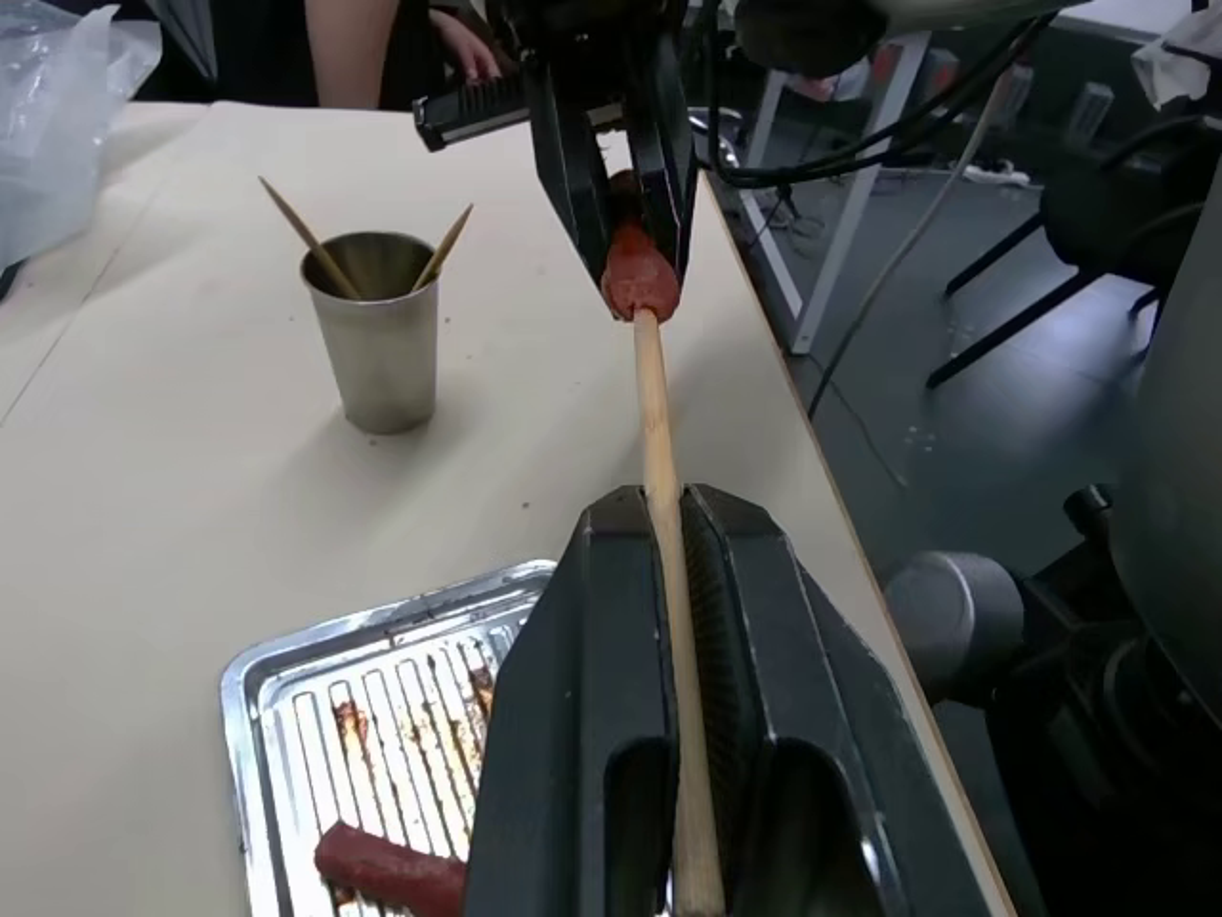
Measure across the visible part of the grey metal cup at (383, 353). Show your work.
Actual size: about 9.7 cm
Edges: (362, 233), (397, 433)
Size in pixels = sqrt((397 - 362)^2 + (433 - 233)^2) = 203 px
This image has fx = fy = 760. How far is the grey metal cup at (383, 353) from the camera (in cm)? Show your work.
Distance from the camera = focal length * actual size / size in pixels = 760 * 9.7 / 203 = 36.3 cm
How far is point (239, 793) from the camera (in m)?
0.24
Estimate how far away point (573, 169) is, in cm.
19.1
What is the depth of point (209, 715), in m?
0.26
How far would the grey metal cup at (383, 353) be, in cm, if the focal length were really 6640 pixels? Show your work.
Distance from the camera = focal length * actual size / size in pixels = 6640 * 9.7 / 203 = 317.3 cm
